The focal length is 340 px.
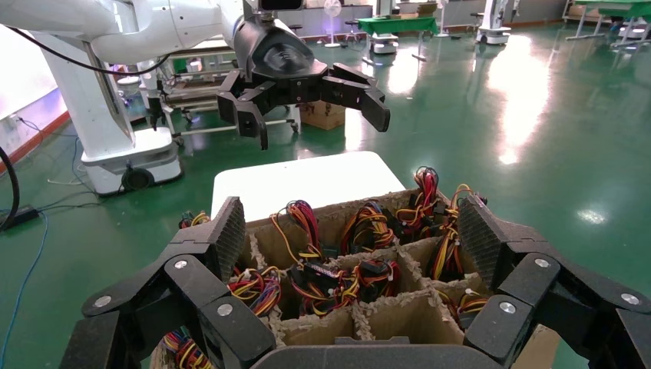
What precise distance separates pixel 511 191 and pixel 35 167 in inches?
146.24

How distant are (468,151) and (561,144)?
781mm

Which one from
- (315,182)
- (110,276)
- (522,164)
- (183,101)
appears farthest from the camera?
(183,101)

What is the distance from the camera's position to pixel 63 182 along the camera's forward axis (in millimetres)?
2534

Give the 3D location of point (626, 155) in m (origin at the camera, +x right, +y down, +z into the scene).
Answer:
(2.261, -0.246, 2.506)

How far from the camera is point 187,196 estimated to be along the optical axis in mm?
2353

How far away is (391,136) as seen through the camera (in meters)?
2.976

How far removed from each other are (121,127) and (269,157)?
108.8 cm

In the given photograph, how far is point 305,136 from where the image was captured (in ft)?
10.194

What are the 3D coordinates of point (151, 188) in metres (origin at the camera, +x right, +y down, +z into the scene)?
(-1.285, 0.003, 2.433)

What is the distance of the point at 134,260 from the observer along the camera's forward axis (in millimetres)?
1825

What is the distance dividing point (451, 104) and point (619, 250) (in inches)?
86.10

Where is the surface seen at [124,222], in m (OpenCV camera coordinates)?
(-1.283, 0.217, 2.102)

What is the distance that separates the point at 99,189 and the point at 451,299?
256.6 cm

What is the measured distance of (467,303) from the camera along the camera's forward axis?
0.371 meters

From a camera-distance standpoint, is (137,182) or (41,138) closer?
(137,182)

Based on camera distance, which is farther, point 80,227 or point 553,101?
point 553,101

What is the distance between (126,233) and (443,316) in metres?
2.136

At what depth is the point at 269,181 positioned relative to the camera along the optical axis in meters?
1.124

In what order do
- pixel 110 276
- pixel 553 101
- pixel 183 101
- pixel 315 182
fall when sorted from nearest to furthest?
pixel 315 182, pixel 110 276, pixel 183 101, pixel 553 101

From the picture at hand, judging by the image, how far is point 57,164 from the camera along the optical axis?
2.797 m

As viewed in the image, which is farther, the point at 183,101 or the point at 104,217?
the point at 183,101

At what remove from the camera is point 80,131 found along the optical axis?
2066mm
